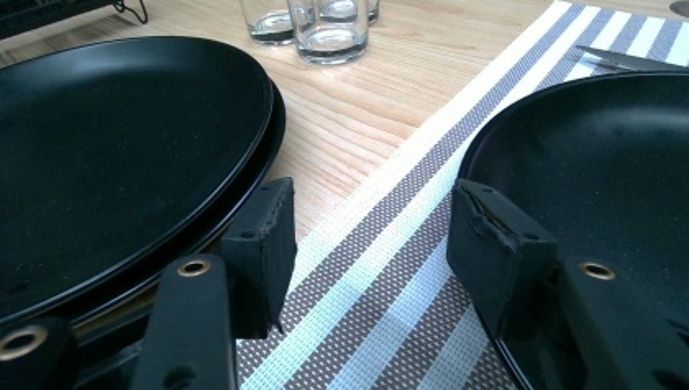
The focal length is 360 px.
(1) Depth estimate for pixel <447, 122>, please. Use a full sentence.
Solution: In camera coordinates, pixel <447, 122> has a depth of 8.2 in.
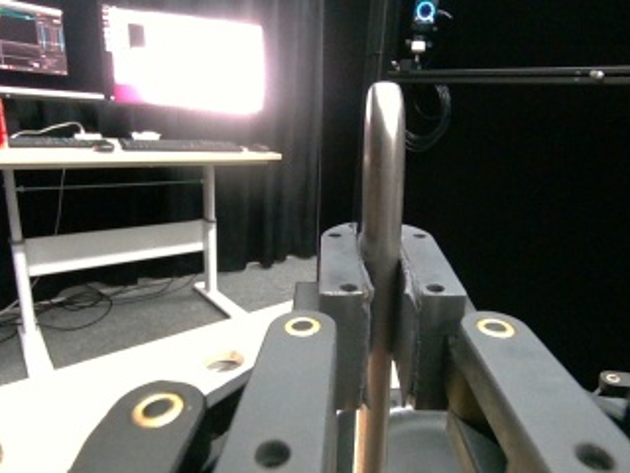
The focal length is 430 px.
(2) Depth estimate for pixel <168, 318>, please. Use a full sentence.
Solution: In camera coordinates, pixel <168, 318> has a depth of 74.4 in.
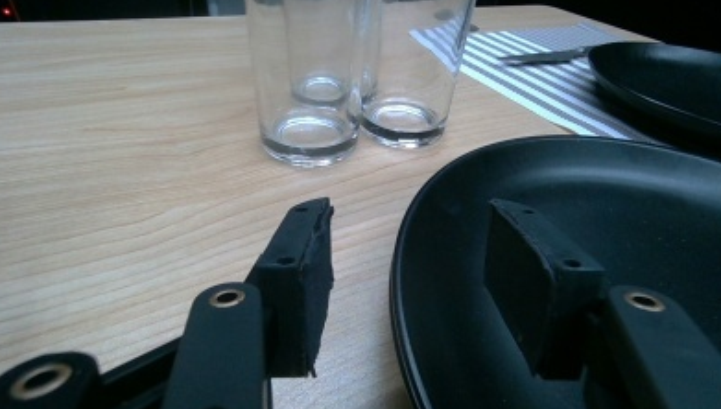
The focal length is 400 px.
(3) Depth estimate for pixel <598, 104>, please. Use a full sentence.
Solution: In camera coordinates, pixel <598, 104> has a depth of 13.0 in.
